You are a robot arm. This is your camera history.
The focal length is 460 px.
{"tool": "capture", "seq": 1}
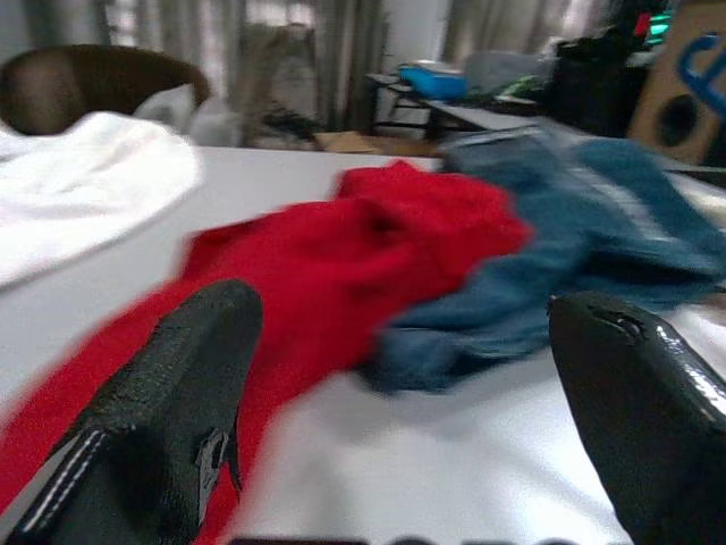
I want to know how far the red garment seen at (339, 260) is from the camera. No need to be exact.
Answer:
The red garment seen at (339, 260) sits about 10in away.
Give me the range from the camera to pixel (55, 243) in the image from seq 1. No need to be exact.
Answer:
It's roughly 14in from the lens.
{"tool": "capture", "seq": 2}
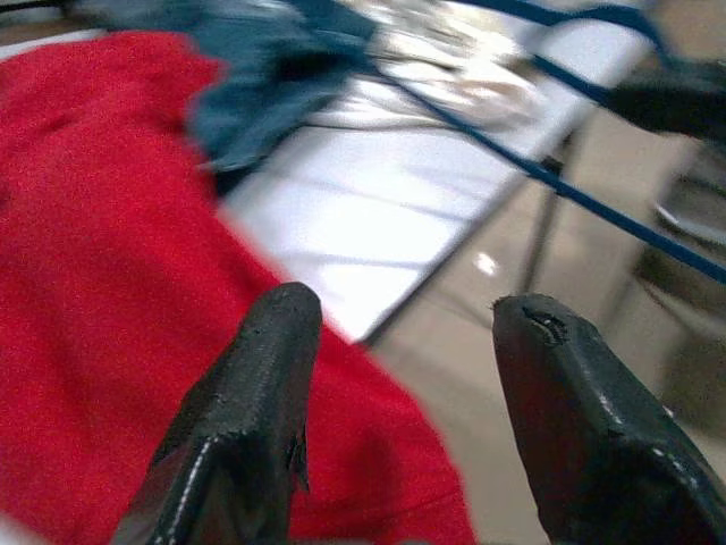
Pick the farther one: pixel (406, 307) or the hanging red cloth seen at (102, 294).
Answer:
I'd go with pixel (406, 307).
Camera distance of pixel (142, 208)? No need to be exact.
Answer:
It's 7in away.
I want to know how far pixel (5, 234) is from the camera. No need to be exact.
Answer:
It's roughly 8in from the lens.
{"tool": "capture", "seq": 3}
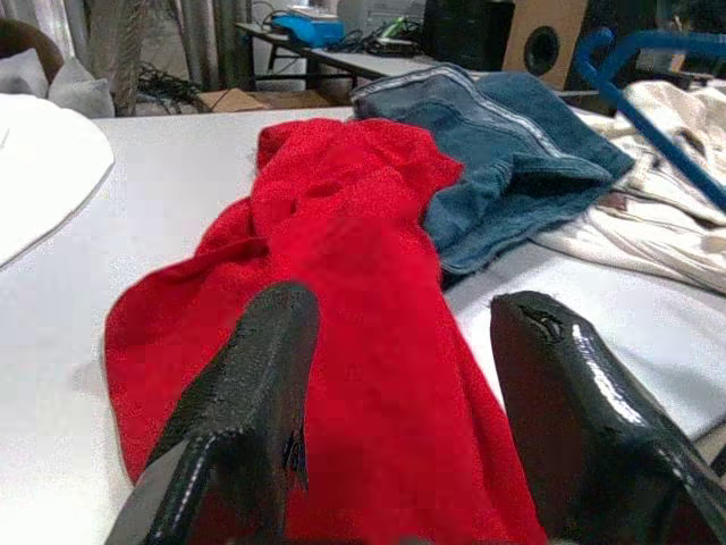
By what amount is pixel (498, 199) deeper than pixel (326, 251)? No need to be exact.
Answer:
By about 7in.
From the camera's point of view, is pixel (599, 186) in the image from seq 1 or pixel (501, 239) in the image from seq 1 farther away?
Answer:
Probably pixel (599, 186) in the image from seq 1.
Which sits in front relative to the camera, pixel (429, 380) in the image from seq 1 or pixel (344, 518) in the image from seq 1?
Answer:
Pixel (344, 518) in the image from seq 1 sits closer.
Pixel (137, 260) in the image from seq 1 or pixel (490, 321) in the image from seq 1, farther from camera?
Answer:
I think pixel (137, 260) in the image from seq 1.
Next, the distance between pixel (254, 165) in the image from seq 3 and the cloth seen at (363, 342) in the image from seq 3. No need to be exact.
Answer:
They're about 15in apart.
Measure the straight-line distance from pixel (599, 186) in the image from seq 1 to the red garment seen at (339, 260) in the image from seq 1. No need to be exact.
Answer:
Around 12in.
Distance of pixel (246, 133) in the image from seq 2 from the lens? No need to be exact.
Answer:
I'd say 13in.
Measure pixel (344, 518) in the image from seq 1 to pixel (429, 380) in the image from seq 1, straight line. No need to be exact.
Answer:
I get 4in.
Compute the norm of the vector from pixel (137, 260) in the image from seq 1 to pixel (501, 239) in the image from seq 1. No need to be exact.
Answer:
It's about 11in.
